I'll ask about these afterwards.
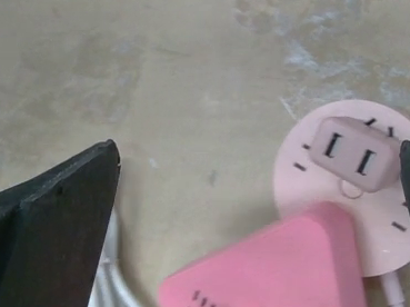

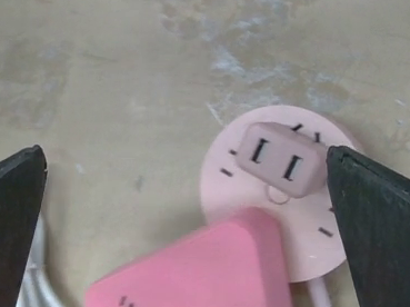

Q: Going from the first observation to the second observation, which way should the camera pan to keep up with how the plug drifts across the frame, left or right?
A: left
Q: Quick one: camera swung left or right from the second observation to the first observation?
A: left
